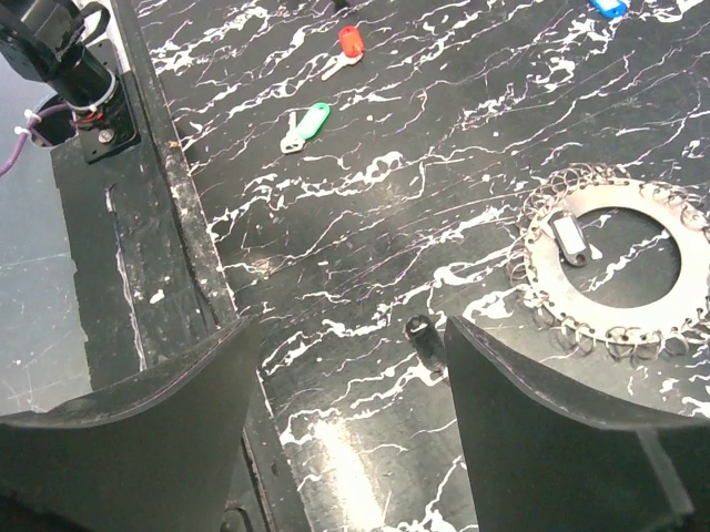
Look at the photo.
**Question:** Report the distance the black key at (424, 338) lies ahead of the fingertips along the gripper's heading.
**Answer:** 10.3 centimetres

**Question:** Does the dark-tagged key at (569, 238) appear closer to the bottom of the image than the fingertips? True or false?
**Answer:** False

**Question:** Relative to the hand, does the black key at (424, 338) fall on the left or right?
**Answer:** Right

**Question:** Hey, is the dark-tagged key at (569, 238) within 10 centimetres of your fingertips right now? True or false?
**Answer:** False

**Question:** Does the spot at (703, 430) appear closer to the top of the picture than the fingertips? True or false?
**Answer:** False

